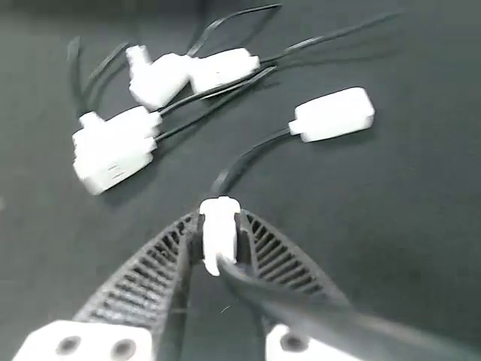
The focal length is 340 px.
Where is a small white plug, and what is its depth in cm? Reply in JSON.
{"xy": [219, 226], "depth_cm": 11.3}
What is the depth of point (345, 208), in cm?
24.4
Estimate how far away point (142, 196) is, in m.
0.274
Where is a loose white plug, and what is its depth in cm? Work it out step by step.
Pixel: (332, 115)
Edge pixels: (325, 95), (336, 136)
Apparent size = sqrt((336 - 325)^2 + (136 - 95)^2) = 42 px
Real size: about 3.3 cm
Depth = focal length * real size / apparent size = 340 * 3.3 / 42 = 26.7 cm
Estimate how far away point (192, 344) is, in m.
0.216
